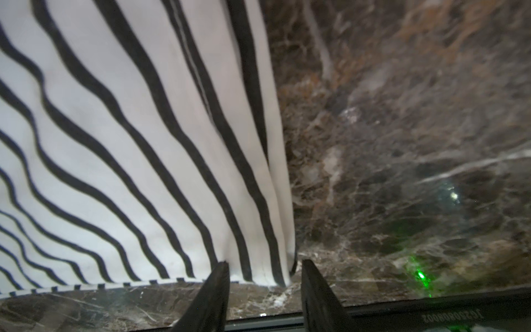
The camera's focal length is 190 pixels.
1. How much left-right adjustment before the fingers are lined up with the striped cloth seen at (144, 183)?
0.053 m to the left.
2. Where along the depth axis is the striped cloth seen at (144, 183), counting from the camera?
0.082 m.
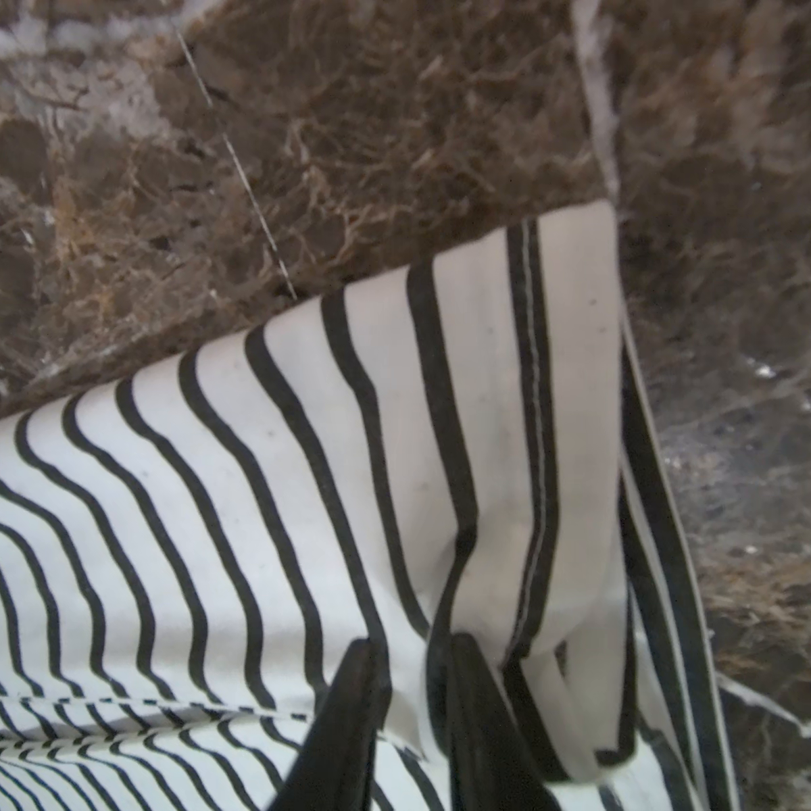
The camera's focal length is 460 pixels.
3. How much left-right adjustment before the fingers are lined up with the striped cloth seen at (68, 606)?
0.108 m to the left.
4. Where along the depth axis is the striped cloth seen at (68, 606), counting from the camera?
0.142 m.
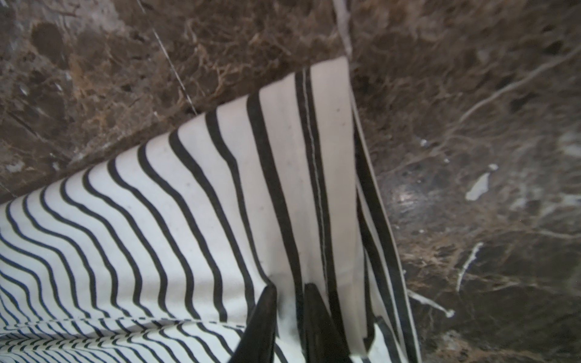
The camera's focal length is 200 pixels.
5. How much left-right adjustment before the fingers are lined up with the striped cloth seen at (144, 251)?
0.079 m to the left.
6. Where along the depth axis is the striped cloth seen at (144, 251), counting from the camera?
0.109 m.
